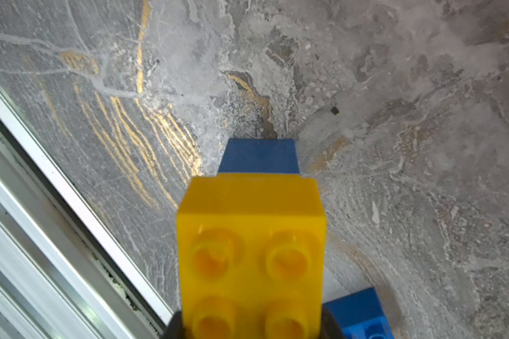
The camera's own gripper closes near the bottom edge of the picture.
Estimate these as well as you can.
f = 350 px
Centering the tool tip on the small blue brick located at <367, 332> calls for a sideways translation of 5.5 centimeters to the right.
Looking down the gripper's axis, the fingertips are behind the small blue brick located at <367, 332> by 5.3 centimeters.
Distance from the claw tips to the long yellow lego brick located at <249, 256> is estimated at 3.5 centimeters.
